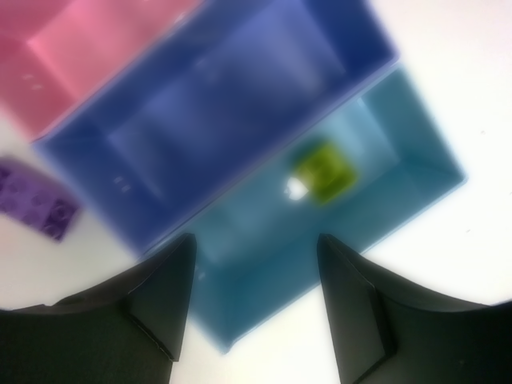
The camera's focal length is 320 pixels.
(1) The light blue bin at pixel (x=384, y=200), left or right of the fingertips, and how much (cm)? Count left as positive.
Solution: -8.1
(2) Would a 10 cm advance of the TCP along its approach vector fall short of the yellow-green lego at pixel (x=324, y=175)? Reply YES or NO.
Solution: NO
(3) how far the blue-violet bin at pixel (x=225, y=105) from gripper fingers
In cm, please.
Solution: 10.9
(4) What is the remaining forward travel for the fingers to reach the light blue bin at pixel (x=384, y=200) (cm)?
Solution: 4.7
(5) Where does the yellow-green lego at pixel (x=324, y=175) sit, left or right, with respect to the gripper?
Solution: right
